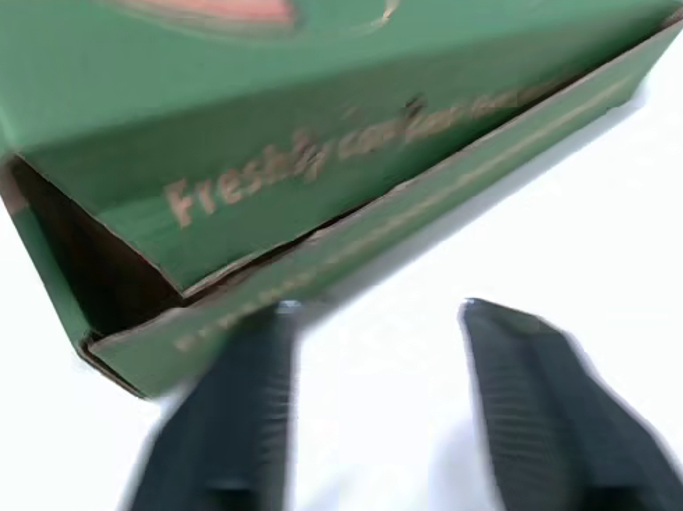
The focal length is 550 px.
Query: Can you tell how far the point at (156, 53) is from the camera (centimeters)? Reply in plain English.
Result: The depth is 10.2 centimeters.
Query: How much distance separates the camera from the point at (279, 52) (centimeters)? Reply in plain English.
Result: About 11.2 centimeters from the camera.
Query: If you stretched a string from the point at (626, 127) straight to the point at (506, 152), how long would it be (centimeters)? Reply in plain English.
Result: Approximately 6.7 centimeters.
